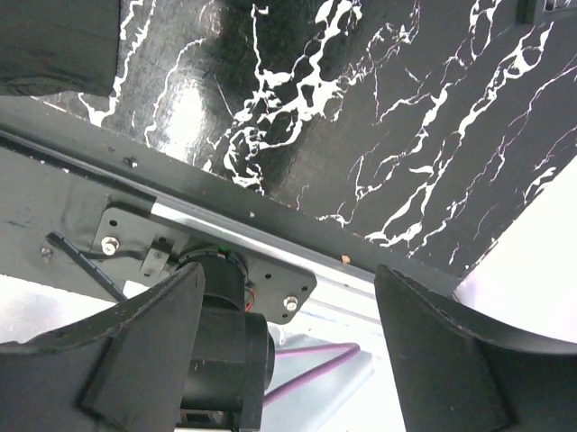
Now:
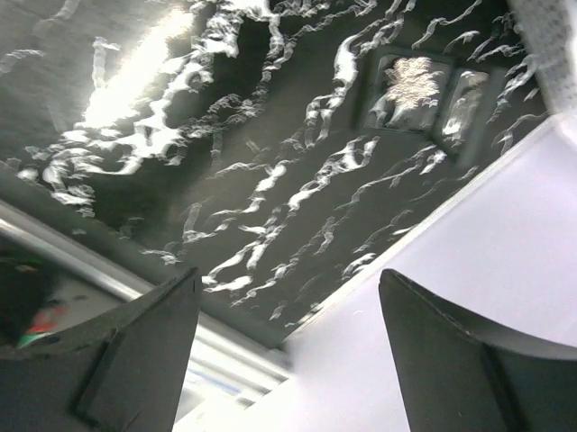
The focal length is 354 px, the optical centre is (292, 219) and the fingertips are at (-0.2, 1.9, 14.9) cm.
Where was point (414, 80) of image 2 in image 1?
out of view
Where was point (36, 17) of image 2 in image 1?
[198, 6]
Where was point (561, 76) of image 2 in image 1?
out of view
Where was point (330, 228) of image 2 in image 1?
[505, 148]
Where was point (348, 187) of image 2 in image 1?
[521, 96]
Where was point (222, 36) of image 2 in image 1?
out of view
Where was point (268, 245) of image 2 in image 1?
[437, 184]
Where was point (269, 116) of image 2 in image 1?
[428, 36]
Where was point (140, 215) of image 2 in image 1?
[308, 183]
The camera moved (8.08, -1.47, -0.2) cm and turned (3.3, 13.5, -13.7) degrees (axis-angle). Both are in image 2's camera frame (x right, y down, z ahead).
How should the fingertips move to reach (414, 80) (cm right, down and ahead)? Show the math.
Match in image 1: out of view, so can't triangulate
Depth ≈ 28.5 cm
Right of the camera ≈ 10.0 cm
Down from the camera ≈ -11.3 cm
From the fingertips = (right, down, depth) − fingertips = (10.0, -11.3, 28.5) − (-0.2, 1.9, 14.9) = (10.2, -13.2, 13.6) cm
Between the fingers? no
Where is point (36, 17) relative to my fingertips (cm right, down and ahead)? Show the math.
Match in image 1: (198, 6)
Lens distortion: small
Without the rotation = (198, 6) rotated by (-3.3, -13.5, 13.7) degrees = (163, -9)
Parallax in x = 163 − 36 = 127 px
Pixels from centre = 163 − 292 = -129 px
Depth = (focal length × move right − pixels from centre × move ahead) / parallax = (354 × 8.08 − (-129) × (-0.2)) / 127 = (2860.32 − 25.8) / 127 = 2834.52 / 127 = 22.3 cm
Right of the camera ≈ -16.3 cm
Down from the camera ≈ -12.9 cm
From the fingertips = (right, down, depth) − fingertips = (-16.3, -12.9, 22.3) − (-0.2, 1.9, 14.9) = (-16.1, -14.8, 7.4) cm
Between the fingers? no
